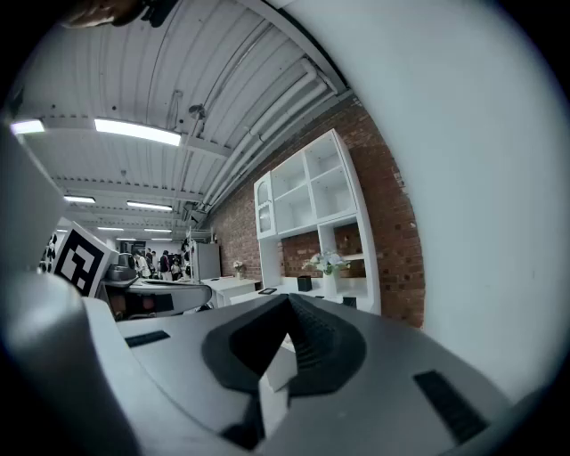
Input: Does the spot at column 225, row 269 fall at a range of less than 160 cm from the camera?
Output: no
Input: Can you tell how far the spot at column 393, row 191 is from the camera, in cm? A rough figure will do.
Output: approx. 78 cm
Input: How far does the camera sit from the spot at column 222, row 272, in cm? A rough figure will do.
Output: approx. 286 cm
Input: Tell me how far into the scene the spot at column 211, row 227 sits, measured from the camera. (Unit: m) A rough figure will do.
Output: approx. 3.51 m
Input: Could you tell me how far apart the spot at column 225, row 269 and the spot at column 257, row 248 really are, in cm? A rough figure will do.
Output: approx. 140 cm
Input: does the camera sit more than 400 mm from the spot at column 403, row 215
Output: yes
